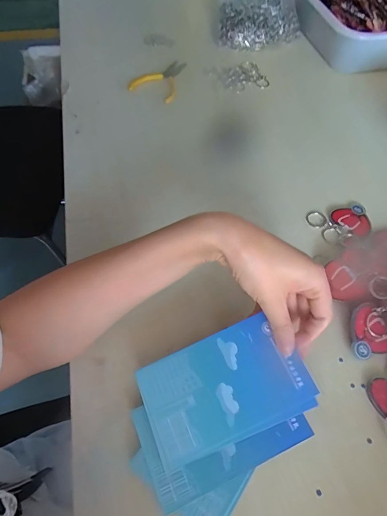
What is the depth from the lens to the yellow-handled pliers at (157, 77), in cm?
54.1
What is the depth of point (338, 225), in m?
0.410
